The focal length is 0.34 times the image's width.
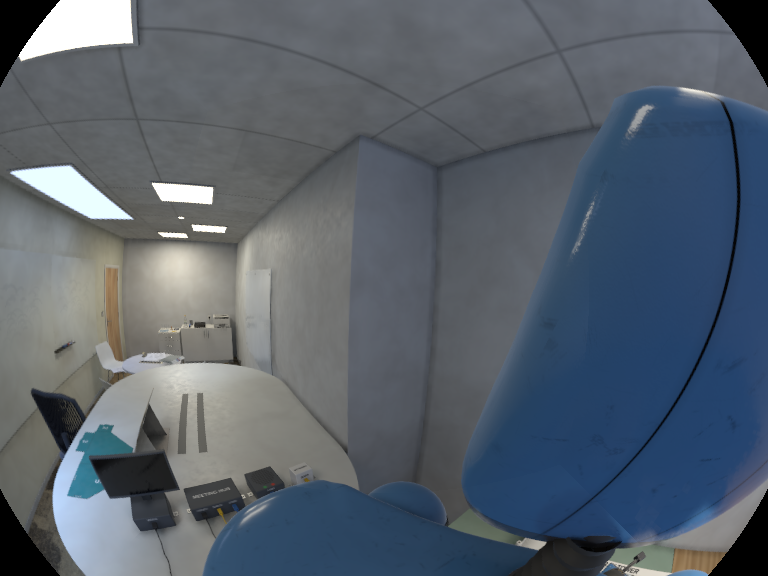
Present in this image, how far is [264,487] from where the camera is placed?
28.87 inches

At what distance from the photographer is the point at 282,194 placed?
81.72 inches

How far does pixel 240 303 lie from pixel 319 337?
385.4cm

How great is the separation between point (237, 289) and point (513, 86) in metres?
5.62

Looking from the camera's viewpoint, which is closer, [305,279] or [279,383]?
[305,279]

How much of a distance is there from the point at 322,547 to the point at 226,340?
577.3 cm

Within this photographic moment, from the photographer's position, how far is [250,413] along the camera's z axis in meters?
1.40

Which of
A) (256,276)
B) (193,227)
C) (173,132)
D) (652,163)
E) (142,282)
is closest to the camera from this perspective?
(652,163)

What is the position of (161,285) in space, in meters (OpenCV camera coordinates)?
(-4.811, -0.054, 4.212)

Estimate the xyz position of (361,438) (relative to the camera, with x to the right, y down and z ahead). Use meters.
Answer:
(-0.120, 0.802, 1.231)

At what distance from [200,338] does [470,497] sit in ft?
19.33

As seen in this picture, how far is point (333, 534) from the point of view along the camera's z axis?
7.37 inches

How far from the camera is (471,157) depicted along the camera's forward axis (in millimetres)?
1275

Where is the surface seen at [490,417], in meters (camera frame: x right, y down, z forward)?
(0.040, 0.048, 0.084)

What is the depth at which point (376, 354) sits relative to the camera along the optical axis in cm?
126.5

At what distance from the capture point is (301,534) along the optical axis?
0.591ft

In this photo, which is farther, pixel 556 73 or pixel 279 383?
pixel 279 383

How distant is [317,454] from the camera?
110.7cm

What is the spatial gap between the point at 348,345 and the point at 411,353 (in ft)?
1.36

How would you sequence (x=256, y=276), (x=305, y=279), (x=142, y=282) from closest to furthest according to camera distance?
(x=305, y=279) → (x=256, y=276) → (x=142, y=282)

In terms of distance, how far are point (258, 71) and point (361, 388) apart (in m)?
1.43

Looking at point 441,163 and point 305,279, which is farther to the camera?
point 305,279

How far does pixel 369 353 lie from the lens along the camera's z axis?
1.24 meters
